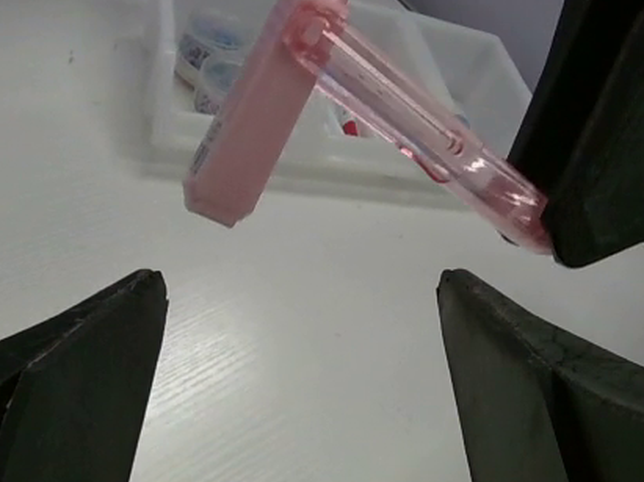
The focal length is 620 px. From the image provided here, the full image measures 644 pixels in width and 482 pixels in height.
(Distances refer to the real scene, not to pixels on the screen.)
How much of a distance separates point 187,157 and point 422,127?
0.385 meters

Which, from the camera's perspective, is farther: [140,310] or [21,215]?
[21,215]

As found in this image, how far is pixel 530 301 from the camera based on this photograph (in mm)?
529

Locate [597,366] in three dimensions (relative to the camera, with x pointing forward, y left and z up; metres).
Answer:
(0.085, -0.038, -0.017)

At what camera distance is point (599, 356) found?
0.091 m

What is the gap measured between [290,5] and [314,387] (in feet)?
1.059

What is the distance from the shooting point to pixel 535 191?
0.442 ft

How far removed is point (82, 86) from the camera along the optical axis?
0.480 m

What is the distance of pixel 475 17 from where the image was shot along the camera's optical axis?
78.7cm

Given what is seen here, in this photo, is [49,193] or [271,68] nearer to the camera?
[271,68]

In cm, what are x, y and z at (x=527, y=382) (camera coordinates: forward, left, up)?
(8.7, -2.9, -2.0)

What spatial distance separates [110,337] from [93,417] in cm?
1.4

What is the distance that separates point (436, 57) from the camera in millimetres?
634

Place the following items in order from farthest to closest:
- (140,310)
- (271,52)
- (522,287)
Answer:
(522,287) > (140,310) > (271,52)

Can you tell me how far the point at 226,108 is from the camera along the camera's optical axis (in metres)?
0.115

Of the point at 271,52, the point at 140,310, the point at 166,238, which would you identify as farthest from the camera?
the point at 166,238

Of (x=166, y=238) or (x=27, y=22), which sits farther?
(x=27, y=22)

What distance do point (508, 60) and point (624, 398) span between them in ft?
2.013

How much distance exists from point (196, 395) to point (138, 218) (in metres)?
0.134

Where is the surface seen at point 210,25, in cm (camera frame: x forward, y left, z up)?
(50.8, 9.4, 18.2)

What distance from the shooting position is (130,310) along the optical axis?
0.123 m

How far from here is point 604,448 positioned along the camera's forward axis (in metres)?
0.063

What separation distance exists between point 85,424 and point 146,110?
1.389 ft
